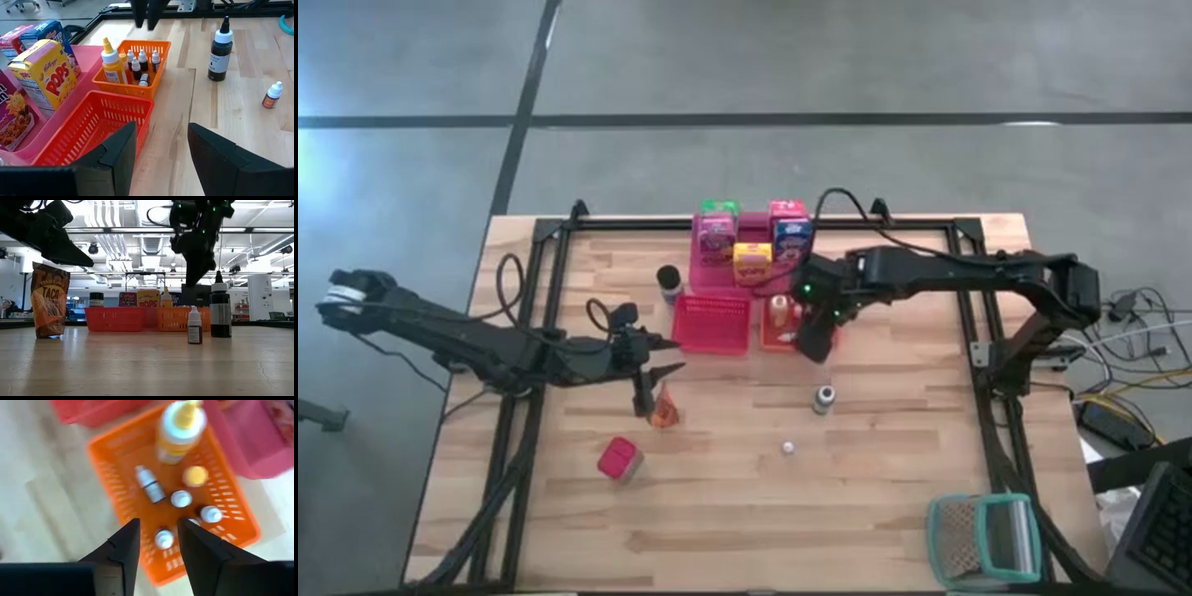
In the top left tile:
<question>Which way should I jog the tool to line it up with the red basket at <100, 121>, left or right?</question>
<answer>Left</answer>
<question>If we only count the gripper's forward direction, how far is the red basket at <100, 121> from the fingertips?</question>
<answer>18.2 cm</answer>
